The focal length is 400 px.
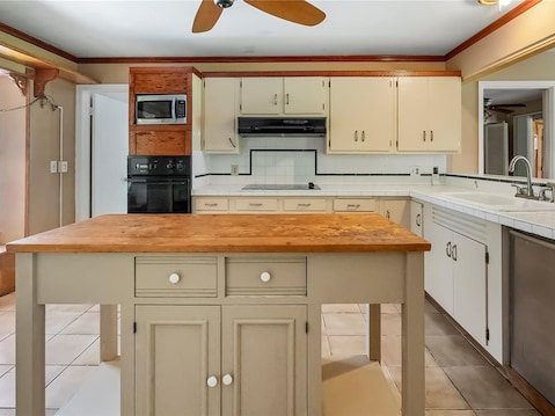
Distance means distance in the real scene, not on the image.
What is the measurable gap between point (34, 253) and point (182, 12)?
244 centimetres

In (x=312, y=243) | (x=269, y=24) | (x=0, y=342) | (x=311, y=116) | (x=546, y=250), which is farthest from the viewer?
(x=311, y=116)

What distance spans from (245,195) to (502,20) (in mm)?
2593

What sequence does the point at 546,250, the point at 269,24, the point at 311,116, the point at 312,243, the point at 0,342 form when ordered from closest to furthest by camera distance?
the point at 312,243 → the point at 546,250 → the point at 0,342 → the point at 269,24 → the point at 311,116

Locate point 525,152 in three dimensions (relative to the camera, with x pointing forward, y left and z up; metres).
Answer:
(3.73, -2.37, 0.53)

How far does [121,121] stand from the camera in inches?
182

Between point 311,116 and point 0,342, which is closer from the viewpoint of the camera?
point 0,342

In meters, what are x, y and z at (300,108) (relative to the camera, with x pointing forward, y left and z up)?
(3.97, -0.23, 1.00)

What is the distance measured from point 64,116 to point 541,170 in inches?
185

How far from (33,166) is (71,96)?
90cm

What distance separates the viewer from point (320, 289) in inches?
53.6

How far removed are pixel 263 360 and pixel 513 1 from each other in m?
3.07

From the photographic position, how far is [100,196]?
4491 mm

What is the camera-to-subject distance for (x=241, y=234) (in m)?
1.49

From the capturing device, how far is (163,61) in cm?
435

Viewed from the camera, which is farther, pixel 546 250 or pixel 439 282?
pixel 439 282

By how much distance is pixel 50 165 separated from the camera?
4027mm

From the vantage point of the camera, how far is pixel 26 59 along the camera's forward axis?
3.49 metres

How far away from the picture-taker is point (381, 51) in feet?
13.4

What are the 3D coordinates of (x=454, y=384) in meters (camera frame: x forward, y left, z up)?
(2.08, -0.94, -0.94)

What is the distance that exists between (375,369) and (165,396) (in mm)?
1080

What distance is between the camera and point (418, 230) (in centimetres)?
345

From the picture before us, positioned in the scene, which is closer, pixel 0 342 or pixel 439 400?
pixel 439 400
